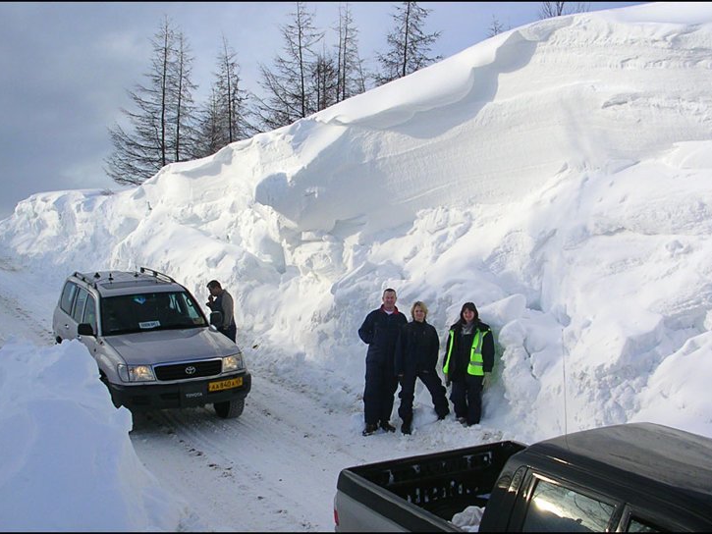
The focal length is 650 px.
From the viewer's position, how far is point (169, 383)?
7.54 metres

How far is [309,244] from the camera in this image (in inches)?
544

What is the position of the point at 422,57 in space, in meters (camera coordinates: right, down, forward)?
(2.94, -9.23, 28.54)

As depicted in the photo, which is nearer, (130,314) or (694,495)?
(694,495)

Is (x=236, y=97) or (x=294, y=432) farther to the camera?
(x=236, y=97)

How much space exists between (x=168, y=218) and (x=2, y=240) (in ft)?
55.1

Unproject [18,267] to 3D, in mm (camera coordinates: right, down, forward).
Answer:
(-13637, 20, 25798)

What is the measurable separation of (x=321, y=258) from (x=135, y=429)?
6.21 meters

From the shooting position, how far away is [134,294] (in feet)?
30.3

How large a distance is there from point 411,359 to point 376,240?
15.6 feet

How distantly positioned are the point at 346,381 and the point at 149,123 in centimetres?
2548

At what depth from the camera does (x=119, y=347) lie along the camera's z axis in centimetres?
799

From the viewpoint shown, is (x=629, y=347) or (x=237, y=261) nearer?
(x=629, y=347)

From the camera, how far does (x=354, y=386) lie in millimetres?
9525

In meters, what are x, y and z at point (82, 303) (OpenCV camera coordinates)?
(-4.12, 0.55, 9.62)

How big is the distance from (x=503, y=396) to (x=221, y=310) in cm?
487

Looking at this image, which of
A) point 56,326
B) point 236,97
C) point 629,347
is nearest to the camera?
point 629,347

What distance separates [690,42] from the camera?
858cm

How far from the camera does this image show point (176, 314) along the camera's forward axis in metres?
9.23

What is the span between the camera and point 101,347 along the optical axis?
8188mm

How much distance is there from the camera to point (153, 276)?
1062 cm

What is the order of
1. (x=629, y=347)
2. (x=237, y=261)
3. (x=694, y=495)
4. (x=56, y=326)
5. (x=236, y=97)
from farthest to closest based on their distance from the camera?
(x=236, y=97)
(x=237, y=261)
(x=56, y=326)
(x=629, y=347)
(x=694, y=495)

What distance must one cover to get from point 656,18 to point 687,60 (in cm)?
100
